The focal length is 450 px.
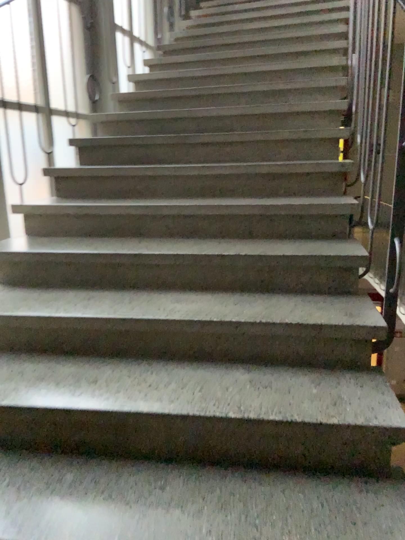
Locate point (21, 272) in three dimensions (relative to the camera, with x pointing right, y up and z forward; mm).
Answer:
(-788, -35, 1971)

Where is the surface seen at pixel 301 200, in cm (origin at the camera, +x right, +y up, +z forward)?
(43, 28, 195)

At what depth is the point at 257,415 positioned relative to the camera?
48.7 inches

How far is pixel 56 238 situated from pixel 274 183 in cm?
108

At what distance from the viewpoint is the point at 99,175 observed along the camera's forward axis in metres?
2.44

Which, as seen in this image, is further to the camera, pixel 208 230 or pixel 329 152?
pixel 329 152

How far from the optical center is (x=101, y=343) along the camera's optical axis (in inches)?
62.4

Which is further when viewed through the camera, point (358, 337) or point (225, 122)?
point (225, 122)

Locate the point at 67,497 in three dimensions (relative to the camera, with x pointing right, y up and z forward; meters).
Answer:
(-0.34, -0.59, 1.15)

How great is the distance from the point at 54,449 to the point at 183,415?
1.34ft

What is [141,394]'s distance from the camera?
4.34ft

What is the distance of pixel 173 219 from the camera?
206 centimetres

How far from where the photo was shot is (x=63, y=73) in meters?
2.97

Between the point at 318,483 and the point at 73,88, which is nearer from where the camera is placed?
the point at 318,483

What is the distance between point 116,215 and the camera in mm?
2102

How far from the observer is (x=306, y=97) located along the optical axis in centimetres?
291

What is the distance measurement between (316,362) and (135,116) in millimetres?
2198

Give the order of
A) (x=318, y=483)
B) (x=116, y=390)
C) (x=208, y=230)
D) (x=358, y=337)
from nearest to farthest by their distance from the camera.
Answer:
(x=318, y=483) < (x=116, y=390) < (x=358, y=337) < (x=208, y=230)

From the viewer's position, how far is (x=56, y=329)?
1585 mm

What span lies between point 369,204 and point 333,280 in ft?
1.07

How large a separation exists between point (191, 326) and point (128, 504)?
565 millimetres

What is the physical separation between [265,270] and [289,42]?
2.62 metres

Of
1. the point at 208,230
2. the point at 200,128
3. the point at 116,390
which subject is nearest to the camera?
the point at 116,390
